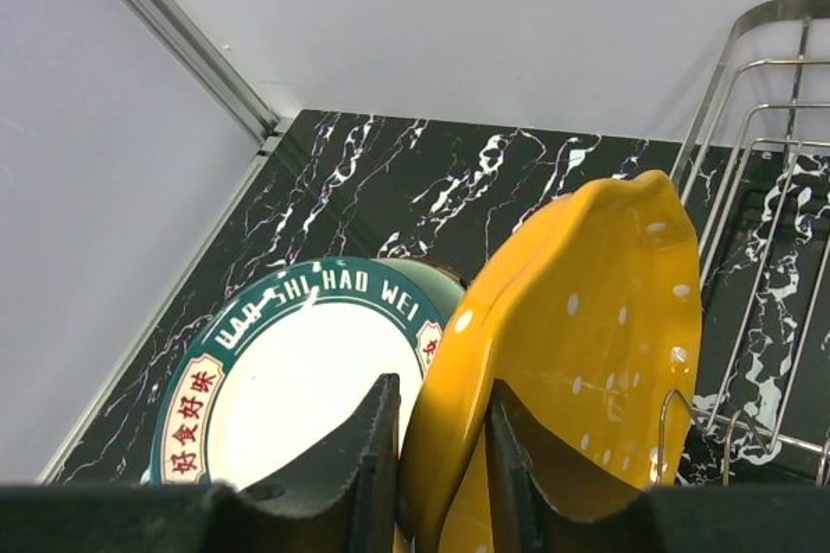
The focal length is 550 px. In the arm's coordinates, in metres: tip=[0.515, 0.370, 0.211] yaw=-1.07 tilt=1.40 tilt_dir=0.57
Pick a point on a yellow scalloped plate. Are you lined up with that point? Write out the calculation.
Yellow scalloped plate: at (582, 314)
Where the gripper would land if lowered vertically: (582, 518)
Gap right in the image ≈ 0.037 m
Gap up in the image ≈ 0.031 m
Image right, in the arm's axes = (cos(yaw), sin(yaw)) = (cos(-1.07), sin(-1.07)) = (0.480, -0.877)
Image up, in the arm's axes = (-sin(yaw), cos(yaw)) = (0.877, 0.480)
Move = gap right × image right + gap up × image up = 0.037 × (0.480, -0.877) + 0.031 × (0.877, 0.480) = (0.045, -0.018) m
Goal = tip + move = (0.515, 0.370) + (0.045, -0.018) = (0.560, 0.352) m
Length of the move = √(0.045² + (-0.018)²) = 0.048 m
Lined up (within 0.02 m)? 0.048 ≥ 0.02, so no
